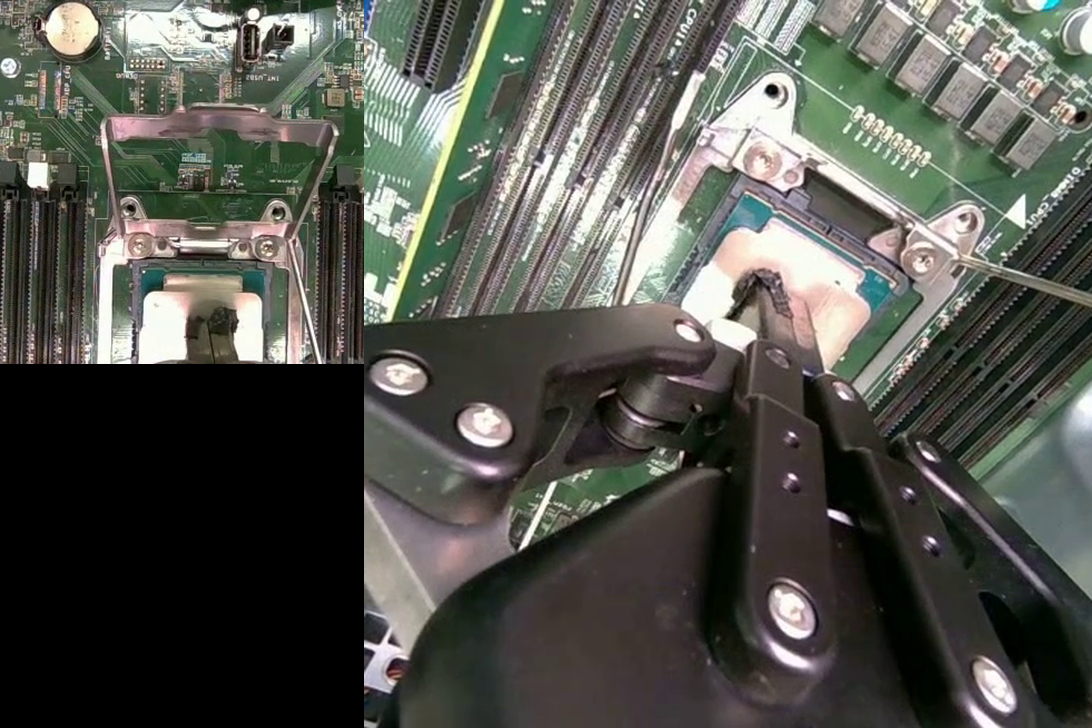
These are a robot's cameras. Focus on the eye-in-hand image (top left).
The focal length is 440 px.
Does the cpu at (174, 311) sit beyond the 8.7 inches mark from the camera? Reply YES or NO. NO
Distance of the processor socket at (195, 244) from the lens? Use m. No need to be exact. 0.16
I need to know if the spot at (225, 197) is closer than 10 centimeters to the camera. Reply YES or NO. NO
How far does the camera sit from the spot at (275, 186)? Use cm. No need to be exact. 17
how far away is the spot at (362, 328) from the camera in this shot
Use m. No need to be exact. 0.17
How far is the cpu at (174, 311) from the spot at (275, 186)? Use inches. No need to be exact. 2
